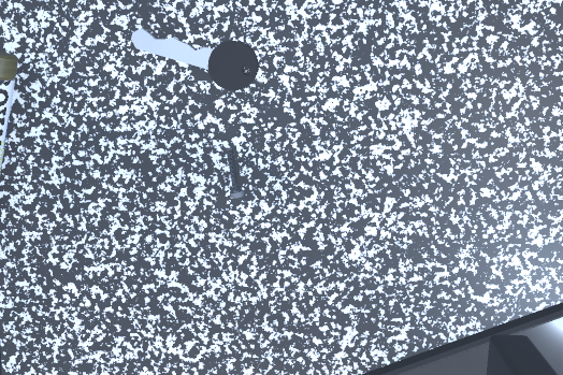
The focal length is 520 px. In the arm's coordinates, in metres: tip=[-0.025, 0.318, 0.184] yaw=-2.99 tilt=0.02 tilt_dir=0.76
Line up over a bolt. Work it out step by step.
Bolt: at (233, 175)
Spot straight below the gripper: (278, 204)
Gap right in the picture ≈ -0.019 m
Gap up in the picture ≈ 0.013 m
Picture right, in the arm's axes = (cos(yaw), sin(yaw)) = (cos(-2.99), sin(-2.99)) = (-0.989, -0.151)
Picture up, in the arm's axes = (-sin(yaw), cos(yaw)) = (0.151, -0.989)
Move = gap right · picture right + gap up · picture up = -0.019 · (-0.989, -0.151) + 0.013 · (0.151, -0.989) = (0.021, -0.010) m
Target = tip + move = (-0.025, 0.318) + (0.021, -0.010) = (-0.004, 0.308) m
Length of the move = √(0.021² + (-0.010)²) = 0.023 m
Lined up before moving (within 0.02 m)? 0.023 ≥ 0.02, so no
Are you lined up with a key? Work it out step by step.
Key: at (215, 59)
Spot straight below the gripper: (278, 204)
Gap right in the picture ≈ -0.027 m
Gap up in the picture ≈ 0.061 m
Picture right, in the arm's axes = (cos(yaw), sin(yaw)) = (cos(-2.99), sin(-2.99)) = (-0.989, -0.151)
Picture up, in the arm's axes = (-sin(yaw), cos(yaw)) = (0.151, -0.989)
Move = gap right · picture right + gap up · picture up = -0.027 · (-0.989, -0.151) + 0.061 · (0.151, -0.989) = (0.036, -0.056) m
Target = tip + move = (-0.025, 0.318) + (0.036, -0.056) = (0.011, 0.262) m
Length of the move = √(0.036² + (-0.056)²) = 0.067 m
Lined up (within 0.02 m)? 0.067 ≥ 0.02, so no
